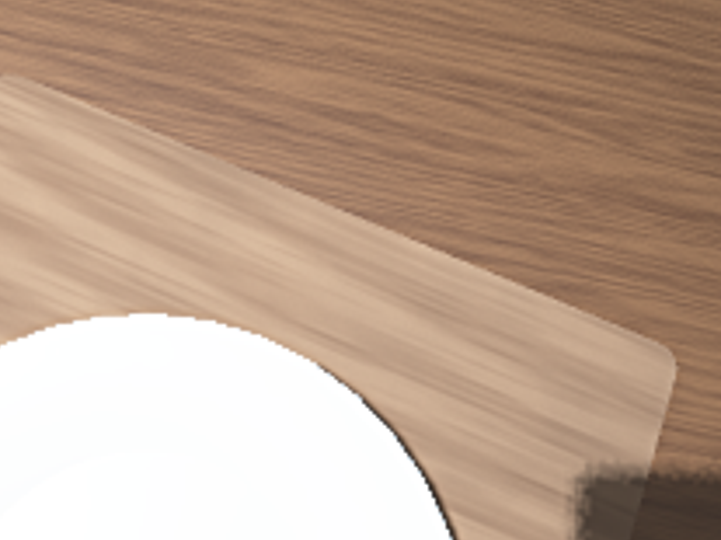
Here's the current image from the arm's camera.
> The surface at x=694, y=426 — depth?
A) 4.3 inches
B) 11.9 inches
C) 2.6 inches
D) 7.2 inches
B
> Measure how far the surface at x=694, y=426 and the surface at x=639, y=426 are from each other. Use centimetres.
2.1 centimetres.
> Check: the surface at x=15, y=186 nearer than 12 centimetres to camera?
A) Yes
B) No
B
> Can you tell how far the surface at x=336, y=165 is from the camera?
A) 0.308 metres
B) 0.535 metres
A
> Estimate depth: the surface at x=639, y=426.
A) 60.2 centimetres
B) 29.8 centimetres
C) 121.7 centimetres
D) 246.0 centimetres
B
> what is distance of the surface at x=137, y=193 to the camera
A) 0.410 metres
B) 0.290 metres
B
